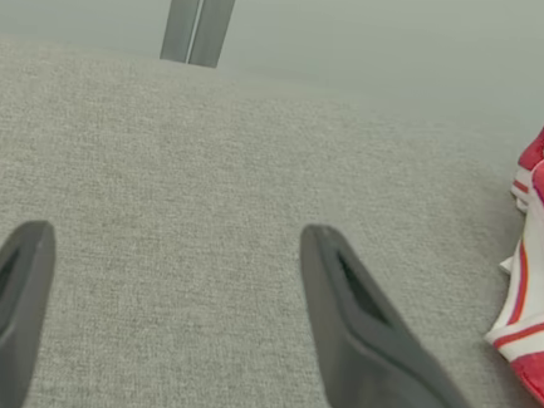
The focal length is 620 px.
If you stretched a string from the spot at (133, 91) straight to the spot at (221, 382), how long would it be? 21.6 cm.
Can you measure the spot at (415, 16) to the spot at (205, 275)? 62.4 cm.
please estimate depth for the spot at (403, 118) 46.5 cm.
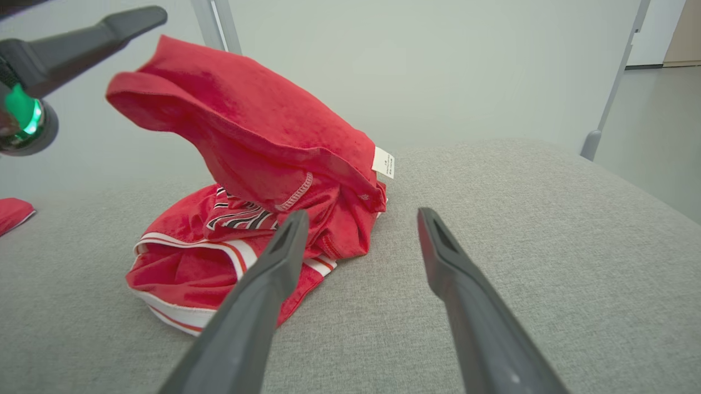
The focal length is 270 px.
If you stretched a string from the spot at (245, 304) straight to the spot at (154, 245), how long would it be? 23.4 cm.
Can you measure the spot at (625, 22) to the spot at (258, 144)? 96.4 cm.
please estimate depth for the spot at (463, 35) 64.1 cm.
